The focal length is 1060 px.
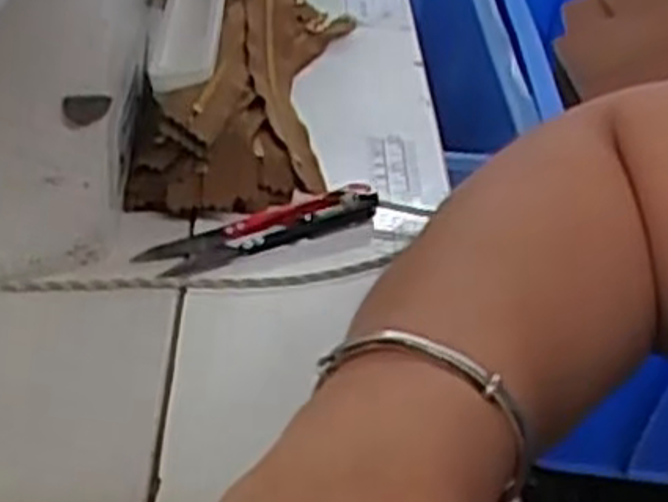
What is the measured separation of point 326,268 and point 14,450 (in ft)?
0.47

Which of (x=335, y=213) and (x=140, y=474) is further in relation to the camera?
(x=335, y=213)

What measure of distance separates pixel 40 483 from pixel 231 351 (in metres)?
0.09

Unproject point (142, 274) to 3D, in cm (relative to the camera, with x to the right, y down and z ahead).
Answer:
(-7.2, 0.9, 39.3)

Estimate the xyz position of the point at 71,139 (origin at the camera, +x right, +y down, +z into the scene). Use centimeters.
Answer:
(-9.0, -3.8, 35.9)

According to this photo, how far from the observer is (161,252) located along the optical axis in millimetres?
408

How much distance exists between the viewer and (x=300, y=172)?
45.4 cm

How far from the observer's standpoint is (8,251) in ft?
1.21

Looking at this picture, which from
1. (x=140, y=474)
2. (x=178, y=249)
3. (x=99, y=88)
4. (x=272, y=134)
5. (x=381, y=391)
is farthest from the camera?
(x=272, y=134)

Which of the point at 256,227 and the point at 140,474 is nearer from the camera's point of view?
the point at 140,474

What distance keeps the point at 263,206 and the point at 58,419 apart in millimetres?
138

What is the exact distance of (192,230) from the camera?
0.42 meters

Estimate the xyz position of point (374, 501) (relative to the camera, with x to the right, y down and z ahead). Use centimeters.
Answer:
(0.9, 5.8, 24.7)

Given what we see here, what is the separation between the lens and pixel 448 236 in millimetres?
356

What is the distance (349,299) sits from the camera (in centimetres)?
39.8

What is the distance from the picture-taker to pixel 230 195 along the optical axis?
0.43 m

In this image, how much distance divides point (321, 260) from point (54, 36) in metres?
0.14

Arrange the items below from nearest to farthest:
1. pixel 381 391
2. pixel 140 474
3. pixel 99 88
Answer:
pixel 381 391
pixel 140 474
pixel 99 88

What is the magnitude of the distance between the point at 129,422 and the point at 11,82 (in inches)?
4.55

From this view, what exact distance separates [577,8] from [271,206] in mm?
534

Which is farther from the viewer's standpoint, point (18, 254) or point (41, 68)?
point (18, 254)

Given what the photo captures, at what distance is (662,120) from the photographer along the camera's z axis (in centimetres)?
37.2

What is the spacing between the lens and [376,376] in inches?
11.08
